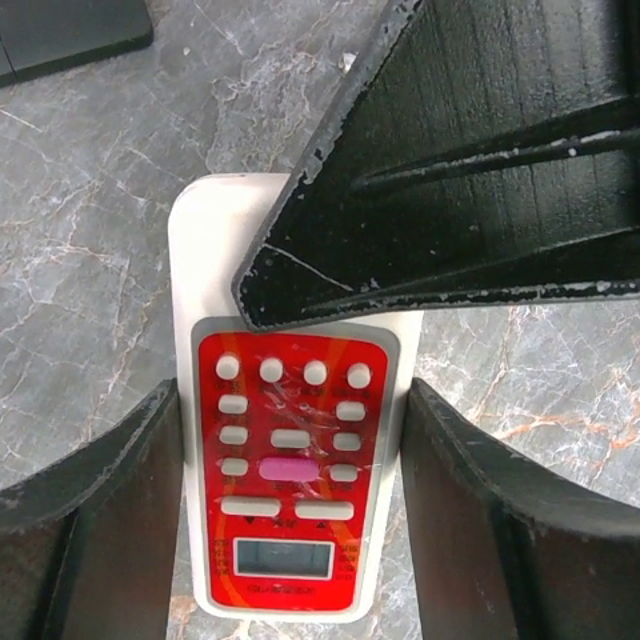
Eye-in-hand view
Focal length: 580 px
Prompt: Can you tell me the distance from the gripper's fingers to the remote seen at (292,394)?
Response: 2.1cm.

